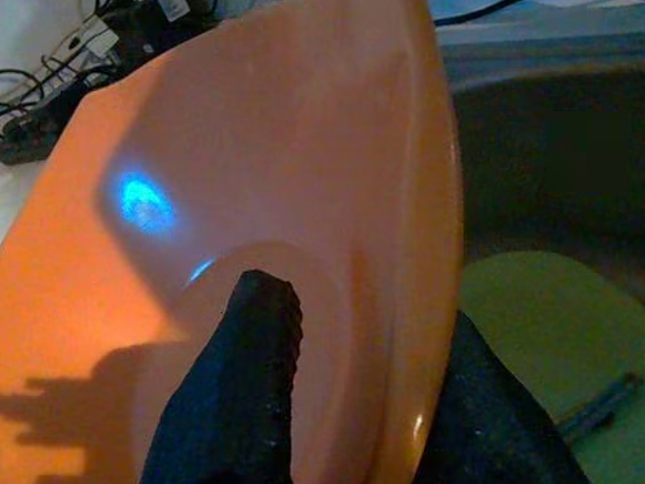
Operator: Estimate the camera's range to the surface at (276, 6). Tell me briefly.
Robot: The depth is 159 millimeters.
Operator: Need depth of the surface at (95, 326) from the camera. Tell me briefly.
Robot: Around 194 millimeters.
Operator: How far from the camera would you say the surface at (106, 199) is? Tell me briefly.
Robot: Roughly 206 millimeters from the viewpoint.
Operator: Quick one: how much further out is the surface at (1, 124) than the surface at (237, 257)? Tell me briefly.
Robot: I'd say 502 millimeters.
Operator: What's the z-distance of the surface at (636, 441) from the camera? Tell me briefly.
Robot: The camera is 303 millimeters from the surface at (636, 441).
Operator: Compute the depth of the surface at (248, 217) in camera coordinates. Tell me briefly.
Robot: About 188 millimeters.
